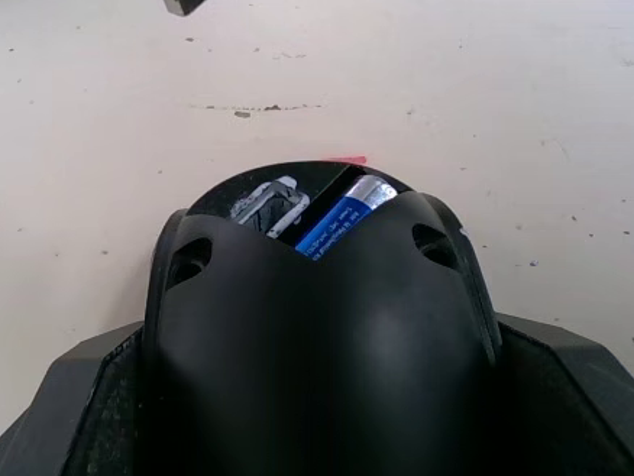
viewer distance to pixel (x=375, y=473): 7cm
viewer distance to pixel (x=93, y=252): 12cm
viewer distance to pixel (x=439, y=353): 8cm
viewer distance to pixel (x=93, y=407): 6cm
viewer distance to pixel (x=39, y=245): 12cm
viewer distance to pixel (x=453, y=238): 10cm
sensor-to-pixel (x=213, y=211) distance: 11cm
